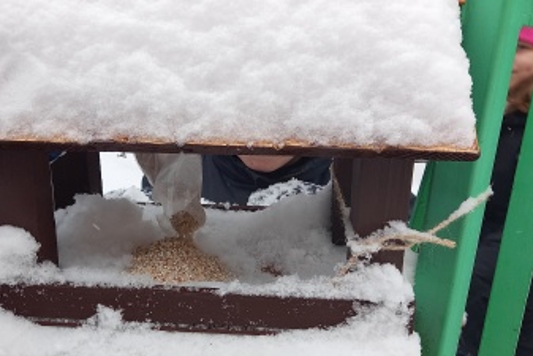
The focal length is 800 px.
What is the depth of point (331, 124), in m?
0.470
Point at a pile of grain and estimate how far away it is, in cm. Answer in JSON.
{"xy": [177, 257], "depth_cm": 61.7}
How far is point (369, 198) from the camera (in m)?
0.528
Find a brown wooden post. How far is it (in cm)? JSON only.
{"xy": [21, 195], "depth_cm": 54.2}
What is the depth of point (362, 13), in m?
0.486
